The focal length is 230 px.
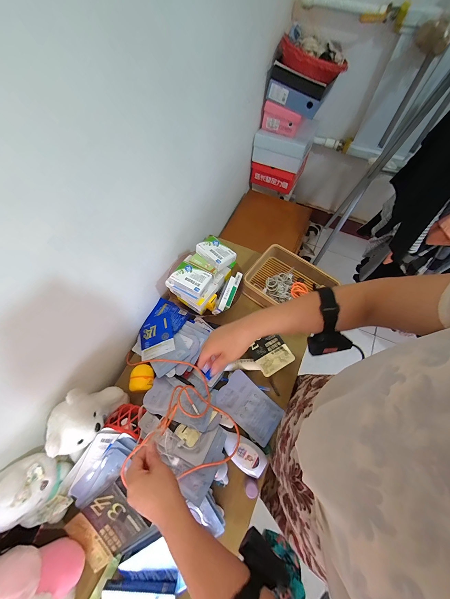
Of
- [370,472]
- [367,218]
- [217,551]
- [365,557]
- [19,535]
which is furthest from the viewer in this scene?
[367,218]

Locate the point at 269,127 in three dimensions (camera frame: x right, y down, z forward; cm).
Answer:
(20.4, -78.4, 106.6)

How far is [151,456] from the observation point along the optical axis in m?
0.407

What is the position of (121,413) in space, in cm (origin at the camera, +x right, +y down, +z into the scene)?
(-26.1, 28.8, 59.0)

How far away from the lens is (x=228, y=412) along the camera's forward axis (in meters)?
0.662

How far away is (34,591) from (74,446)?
23.3 centimetres

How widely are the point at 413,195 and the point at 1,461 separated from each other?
55.23 inches

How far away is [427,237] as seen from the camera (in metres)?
0.641

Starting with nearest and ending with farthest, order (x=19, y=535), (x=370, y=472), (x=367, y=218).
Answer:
1. (x=370, y=472)
2. (x=19, y=535)
3. (x=367, y=218)

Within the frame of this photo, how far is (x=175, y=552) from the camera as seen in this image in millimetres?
312

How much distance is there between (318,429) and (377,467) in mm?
101

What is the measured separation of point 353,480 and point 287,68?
4.103ft

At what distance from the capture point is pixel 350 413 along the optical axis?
0.276 m

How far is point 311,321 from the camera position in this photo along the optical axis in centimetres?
39.4

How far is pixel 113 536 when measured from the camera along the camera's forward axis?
20.71 inches

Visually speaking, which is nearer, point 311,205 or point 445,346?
point 445,346

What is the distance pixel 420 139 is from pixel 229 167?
860mm

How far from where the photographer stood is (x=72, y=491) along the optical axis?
1.838 feet

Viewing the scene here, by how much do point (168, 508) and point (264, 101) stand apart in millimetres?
1372

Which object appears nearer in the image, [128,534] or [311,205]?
[128,534]

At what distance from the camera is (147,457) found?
40.7cm

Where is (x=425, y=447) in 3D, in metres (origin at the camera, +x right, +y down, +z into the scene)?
(0.165, 0.122, 0.193)
